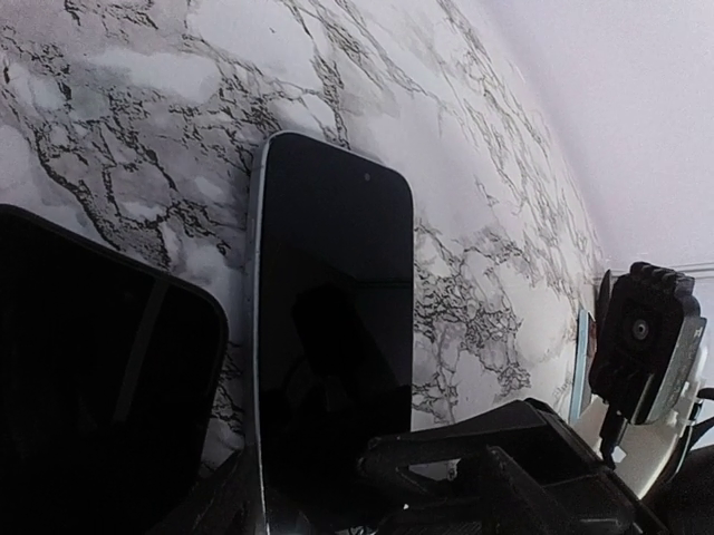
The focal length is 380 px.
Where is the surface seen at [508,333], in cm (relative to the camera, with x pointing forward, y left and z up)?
(24.4, -9.9, -4.0)

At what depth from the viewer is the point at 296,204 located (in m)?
0.112

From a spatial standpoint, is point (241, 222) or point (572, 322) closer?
point (241, 222)

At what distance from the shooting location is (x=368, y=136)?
154 mm

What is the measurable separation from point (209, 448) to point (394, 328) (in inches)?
3.09

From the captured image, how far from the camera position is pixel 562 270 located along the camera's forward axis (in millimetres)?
371

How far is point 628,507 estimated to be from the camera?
0.093 meters

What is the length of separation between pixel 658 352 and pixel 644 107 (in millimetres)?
446

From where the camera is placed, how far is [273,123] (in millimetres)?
119

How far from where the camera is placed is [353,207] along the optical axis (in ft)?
0.424

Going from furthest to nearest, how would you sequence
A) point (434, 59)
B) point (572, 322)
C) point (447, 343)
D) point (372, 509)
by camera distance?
point (572, 322) → point (434, 59) → point (447, 343) → point (372, 509)

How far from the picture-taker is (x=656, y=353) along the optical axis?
0.329ft

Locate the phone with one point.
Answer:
(335, 334)

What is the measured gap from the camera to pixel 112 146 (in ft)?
0.262

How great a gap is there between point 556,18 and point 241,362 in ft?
1.421

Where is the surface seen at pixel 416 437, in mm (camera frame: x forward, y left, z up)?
(123, -18, -57)

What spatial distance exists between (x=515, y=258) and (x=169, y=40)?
0.831 ft

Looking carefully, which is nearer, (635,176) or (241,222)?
(241,222)
